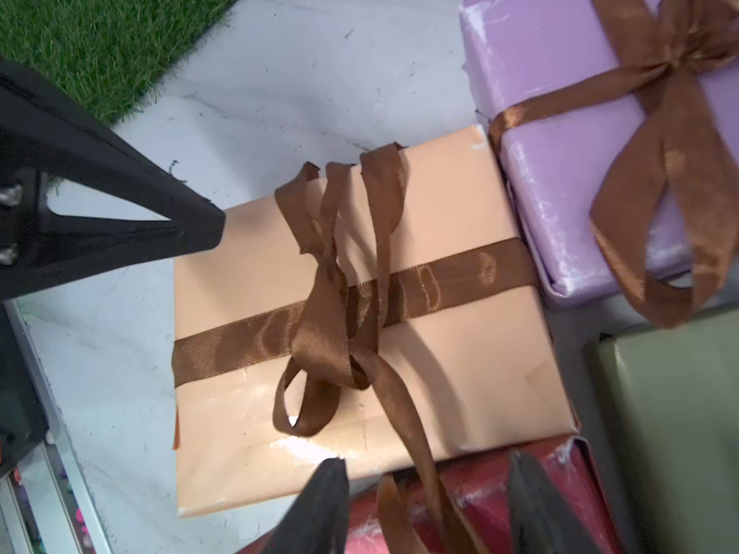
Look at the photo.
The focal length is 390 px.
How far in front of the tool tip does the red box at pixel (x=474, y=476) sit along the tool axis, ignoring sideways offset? ~1 inch.
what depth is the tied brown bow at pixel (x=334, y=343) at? ~6 inches.
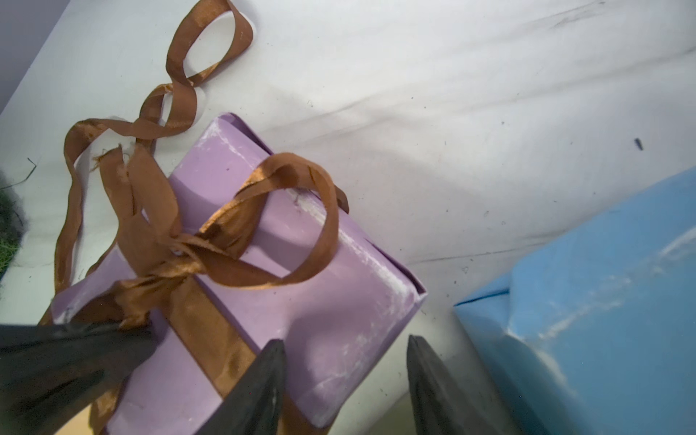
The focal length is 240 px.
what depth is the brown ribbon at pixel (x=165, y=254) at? ~4 inches.
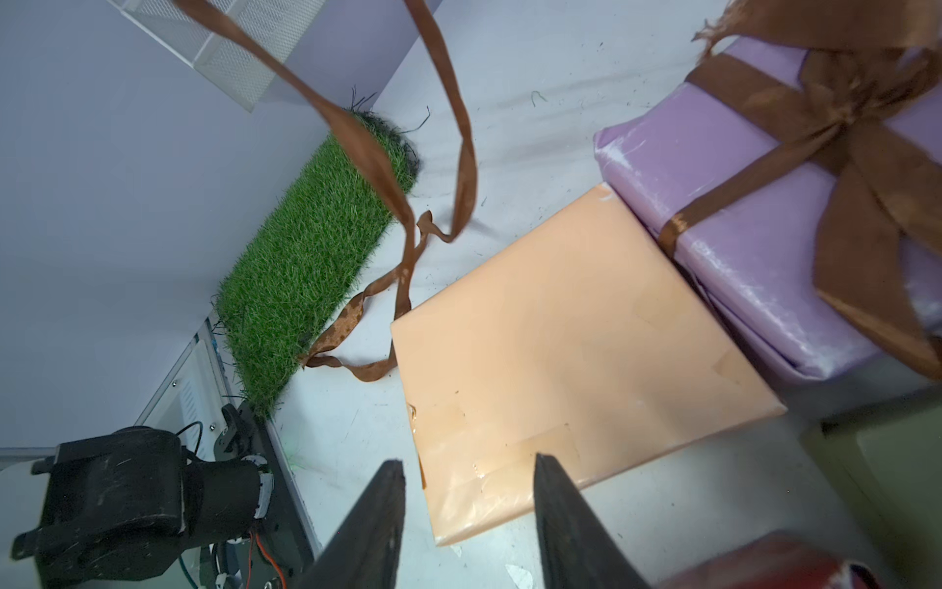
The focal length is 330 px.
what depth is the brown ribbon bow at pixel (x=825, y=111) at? ~5 inches.
